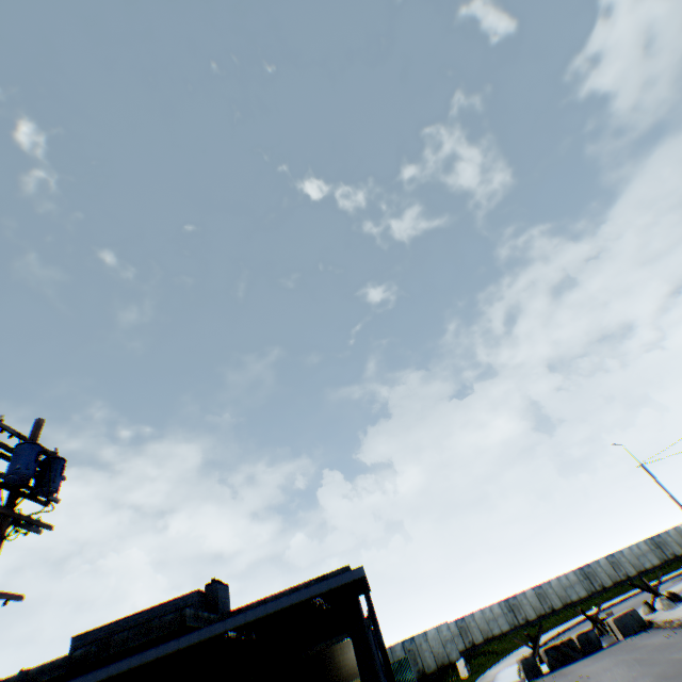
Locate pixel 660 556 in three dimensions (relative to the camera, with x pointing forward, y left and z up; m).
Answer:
(44.97, -42.09, -28.46)

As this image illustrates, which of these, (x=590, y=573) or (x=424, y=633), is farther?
(x=590, y=573)

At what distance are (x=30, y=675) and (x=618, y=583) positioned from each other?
5916 centimetres

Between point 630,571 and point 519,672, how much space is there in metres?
38.0

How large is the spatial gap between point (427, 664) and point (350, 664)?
47.4 feet

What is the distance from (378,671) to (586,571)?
42256mm

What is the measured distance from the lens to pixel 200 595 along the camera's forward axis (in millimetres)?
19875

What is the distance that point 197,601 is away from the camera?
1931cm

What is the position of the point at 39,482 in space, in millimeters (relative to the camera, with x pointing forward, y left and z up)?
(8078, 7131, -3345)

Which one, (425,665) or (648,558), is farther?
(648,558)

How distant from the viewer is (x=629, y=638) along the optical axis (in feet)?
56.0

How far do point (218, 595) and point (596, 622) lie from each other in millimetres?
22589

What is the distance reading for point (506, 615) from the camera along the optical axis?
42.8 m

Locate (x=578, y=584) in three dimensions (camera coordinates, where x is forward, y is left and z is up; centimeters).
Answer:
(4400, -3059, -3142)

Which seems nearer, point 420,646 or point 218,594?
point 218,594

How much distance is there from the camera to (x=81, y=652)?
51.4ft

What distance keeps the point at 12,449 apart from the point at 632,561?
64.8 m

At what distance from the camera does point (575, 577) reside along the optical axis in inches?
1753

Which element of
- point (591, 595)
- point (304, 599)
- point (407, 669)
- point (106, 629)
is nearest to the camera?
point (304, 599)

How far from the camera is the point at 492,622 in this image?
42.5m

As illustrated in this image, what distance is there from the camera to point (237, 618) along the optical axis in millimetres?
14797

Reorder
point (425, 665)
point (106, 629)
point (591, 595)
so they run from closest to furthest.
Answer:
1. point (106, 629)
2. point (425, 665)
3. point (591, 595)

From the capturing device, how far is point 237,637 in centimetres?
1780
